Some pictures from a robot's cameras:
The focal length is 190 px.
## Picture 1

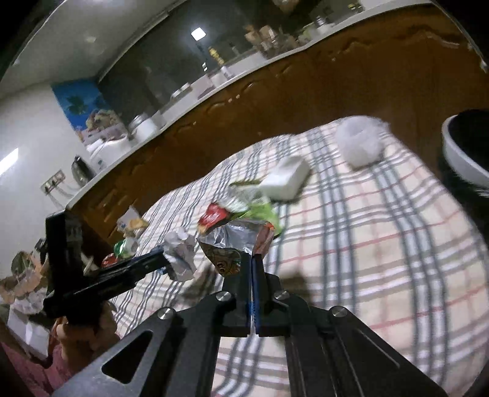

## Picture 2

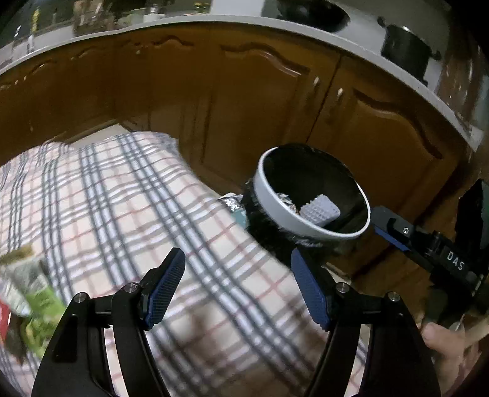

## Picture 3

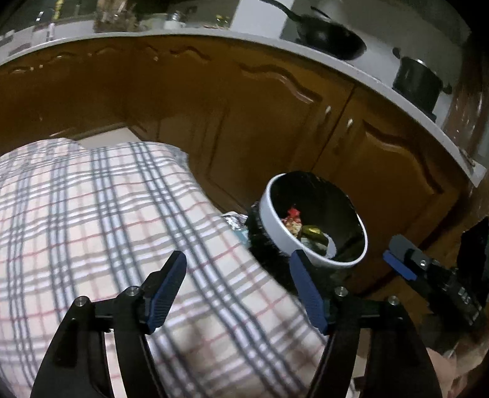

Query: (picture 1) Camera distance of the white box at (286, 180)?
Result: 25.6 centimetres.
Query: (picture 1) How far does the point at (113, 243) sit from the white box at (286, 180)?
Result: 86.9 centimetres.
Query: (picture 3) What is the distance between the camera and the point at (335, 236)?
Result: 37.2 centimetres.
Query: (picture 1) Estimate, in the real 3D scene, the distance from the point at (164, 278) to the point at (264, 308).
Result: 28.1 centimetres.
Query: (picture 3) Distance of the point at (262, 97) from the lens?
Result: 58.9 centimetres.
